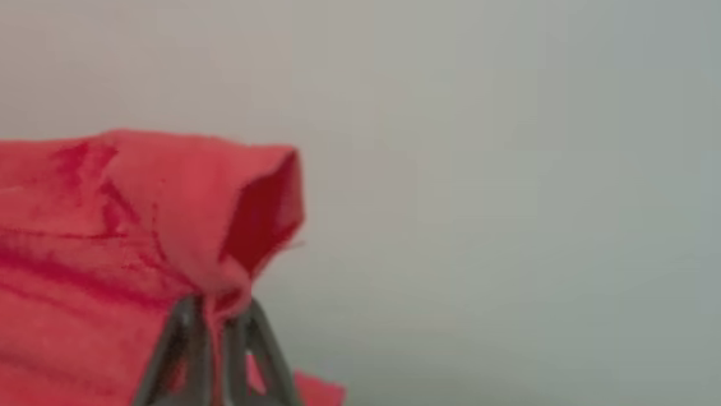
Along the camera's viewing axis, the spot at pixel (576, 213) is 31.1 cm out.
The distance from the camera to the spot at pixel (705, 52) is 26.5 cm.
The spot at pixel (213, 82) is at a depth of 29.4 cm.
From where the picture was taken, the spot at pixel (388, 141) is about 30.2 cm away.
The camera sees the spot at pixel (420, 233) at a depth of 33.0 cm.
